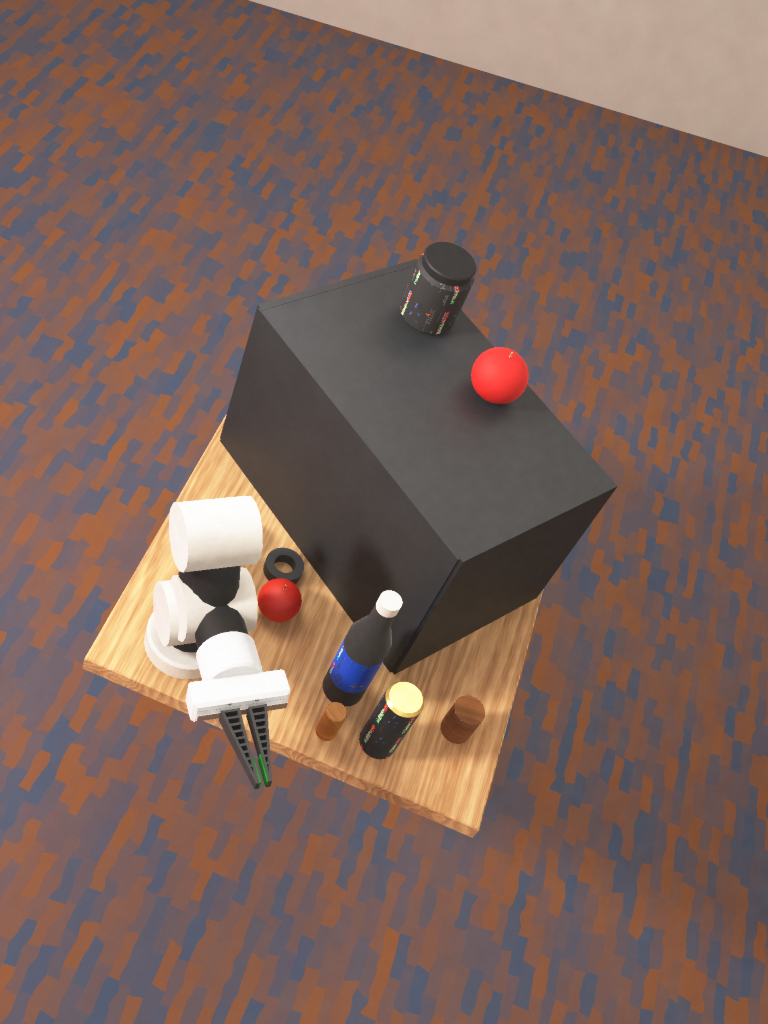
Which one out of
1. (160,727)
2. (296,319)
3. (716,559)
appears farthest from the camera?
(716,559)

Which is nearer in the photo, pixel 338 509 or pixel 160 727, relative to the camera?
pixel 338 509

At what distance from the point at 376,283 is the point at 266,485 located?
1.130ft

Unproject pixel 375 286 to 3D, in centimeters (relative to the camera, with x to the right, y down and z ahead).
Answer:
(-1.3, -33.2, 173.2)

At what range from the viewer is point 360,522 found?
5.297 feet

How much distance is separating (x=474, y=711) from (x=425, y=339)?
0.533 meters

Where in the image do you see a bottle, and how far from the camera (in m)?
[362, 652], 1.526 m

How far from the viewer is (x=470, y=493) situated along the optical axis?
60.69 inches

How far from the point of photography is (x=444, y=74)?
161.79 inches

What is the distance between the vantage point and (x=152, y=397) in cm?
284.8

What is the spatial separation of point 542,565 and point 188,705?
1.891 feet

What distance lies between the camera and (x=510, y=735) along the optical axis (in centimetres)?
257.2

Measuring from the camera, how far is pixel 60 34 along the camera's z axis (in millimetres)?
3603

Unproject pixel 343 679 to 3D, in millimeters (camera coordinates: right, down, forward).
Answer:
(-55, 226, 1584)

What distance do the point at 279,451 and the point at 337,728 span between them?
41.7 centimetres

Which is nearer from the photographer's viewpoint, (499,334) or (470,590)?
(470,590)

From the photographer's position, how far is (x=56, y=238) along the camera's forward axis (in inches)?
121.07

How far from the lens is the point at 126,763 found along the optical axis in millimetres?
2279
